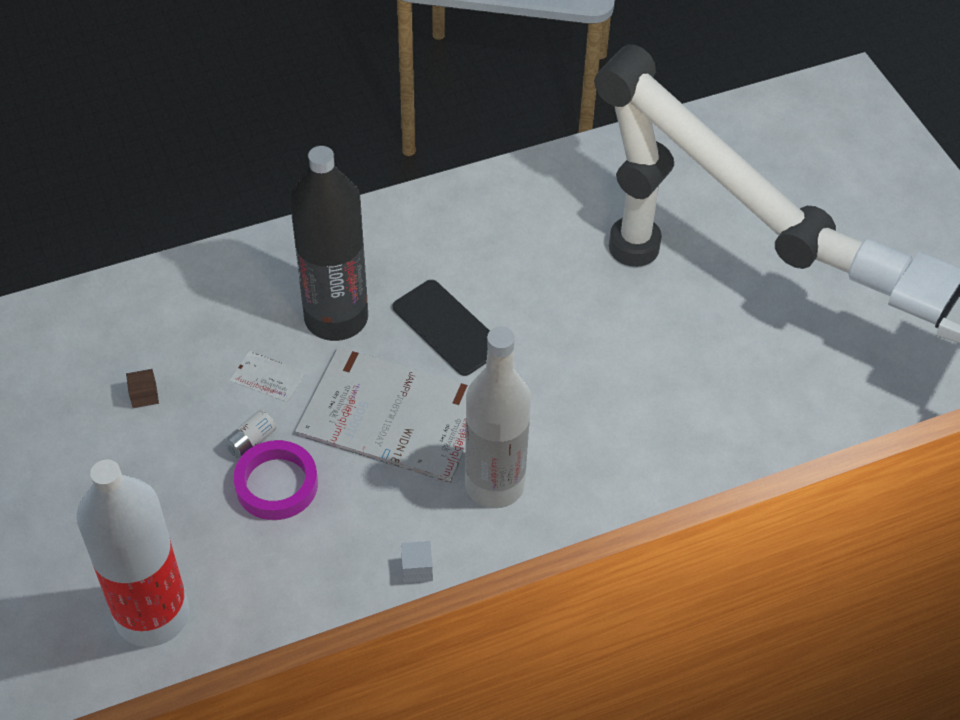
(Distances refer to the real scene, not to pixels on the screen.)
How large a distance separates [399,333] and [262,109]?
151.4 cm

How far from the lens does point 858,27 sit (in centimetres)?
366.3

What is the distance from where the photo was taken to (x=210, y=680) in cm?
115.3

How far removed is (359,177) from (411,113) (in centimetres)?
18.2

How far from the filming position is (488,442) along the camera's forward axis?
182.2 cm

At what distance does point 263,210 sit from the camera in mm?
3289

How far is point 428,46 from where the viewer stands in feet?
11.816

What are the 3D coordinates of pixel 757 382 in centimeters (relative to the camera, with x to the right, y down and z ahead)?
(36.8, 3.0, 206.1)

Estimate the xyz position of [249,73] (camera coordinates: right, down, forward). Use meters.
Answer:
(-0.525, -0.653, 3.539)

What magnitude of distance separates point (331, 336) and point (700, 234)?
0.551 metres

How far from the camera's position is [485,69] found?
3558 millimetres

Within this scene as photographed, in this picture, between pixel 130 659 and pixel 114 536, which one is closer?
pixel 114 536

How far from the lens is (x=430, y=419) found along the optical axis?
6.578 ft

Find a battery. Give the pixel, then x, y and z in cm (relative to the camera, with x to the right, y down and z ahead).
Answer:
[250,433], at (-29.0, 9.3, 196.3)

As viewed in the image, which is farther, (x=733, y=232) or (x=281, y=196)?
(x=281, y=196)

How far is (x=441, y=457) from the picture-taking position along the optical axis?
1970 millimetres

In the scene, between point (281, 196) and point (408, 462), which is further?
point (281, 196)

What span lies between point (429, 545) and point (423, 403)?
8.97 inches
